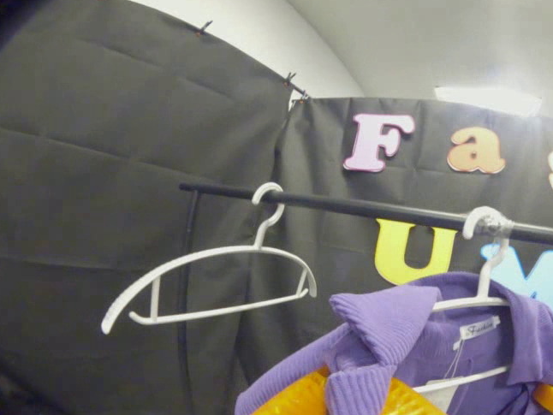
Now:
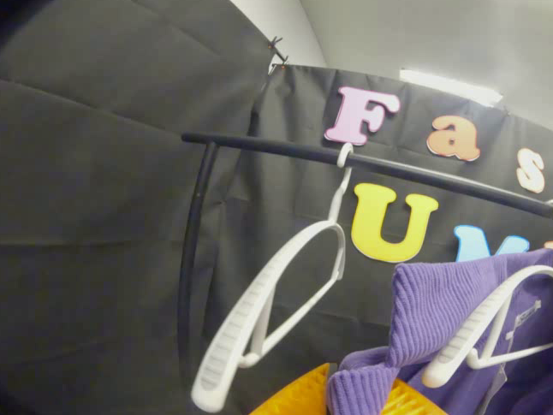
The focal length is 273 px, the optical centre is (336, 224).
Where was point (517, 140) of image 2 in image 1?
[546, 145]
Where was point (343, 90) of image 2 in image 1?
[358, 117]
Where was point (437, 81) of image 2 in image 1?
[468, 93]
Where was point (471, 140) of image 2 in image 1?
[494, 151]
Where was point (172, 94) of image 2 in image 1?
[193, 140]
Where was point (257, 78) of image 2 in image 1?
[276, 116]
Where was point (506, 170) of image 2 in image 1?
[536, 178]
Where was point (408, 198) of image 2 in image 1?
hidden
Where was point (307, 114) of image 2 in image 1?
[327, 146]
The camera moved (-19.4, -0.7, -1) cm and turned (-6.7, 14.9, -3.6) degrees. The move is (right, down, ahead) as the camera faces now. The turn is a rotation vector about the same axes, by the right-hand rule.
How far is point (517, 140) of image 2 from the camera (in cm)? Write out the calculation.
In image 1: (546, 145)
Lens distortion: too large to triangulate
Estimated depth ≈ 110.2 cm
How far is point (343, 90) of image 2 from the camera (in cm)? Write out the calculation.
In image 1: (358, 117)
Lens distortion: too large to triangulate
Estimated depth ≈ 117.6 cm
